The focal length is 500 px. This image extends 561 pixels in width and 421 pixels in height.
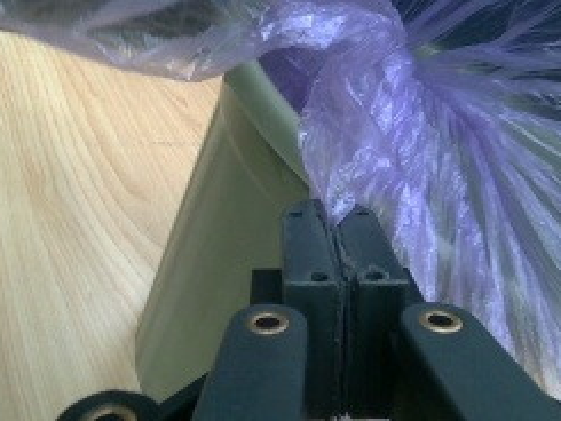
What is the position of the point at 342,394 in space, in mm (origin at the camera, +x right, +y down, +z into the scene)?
(10, 30, 82)

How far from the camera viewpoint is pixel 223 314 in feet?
0.681

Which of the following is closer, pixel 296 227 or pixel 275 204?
pixel 296 227

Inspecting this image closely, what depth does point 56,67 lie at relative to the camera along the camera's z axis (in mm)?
450

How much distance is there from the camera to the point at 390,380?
0.258ft

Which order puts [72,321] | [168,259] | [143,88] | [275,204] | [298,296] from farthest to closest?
[143,88], [72,321], [168,259], [275,204], [298,296]

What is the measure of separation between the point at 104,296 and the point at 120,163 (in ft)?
0.430

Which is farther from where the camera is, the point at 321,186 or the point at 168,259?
the point at 168,259

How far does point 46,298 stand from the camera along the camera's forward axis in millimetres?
285

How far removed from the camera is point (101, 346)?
0.281 metres

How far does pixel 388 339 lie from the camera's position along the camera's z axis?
0.258 feet

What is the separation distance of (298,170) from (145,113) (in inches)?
14.00

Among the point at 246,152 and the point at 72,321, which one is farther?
the point at 72,321

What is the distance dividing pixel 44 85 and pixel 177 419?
1.409ft

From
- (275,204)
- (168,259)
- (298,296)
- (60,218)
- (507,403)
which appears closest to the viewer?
(507,403)

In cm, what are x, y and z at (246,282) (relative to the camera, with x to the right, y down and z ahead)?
(-1.3, 2.8, 19.3)

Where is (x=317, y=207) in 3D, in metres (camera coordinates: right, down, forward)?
(0.009, -0.001, 0.116)

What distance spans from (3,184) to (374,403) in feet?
1.052

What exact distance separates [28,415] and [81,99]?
281 mm

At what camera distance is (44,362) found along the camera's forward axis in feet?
0.848

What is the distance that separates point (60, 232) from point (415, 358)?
0.304 metres

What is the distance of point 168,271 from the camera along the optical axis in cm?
24.2

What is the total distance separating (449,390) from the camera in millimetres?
57
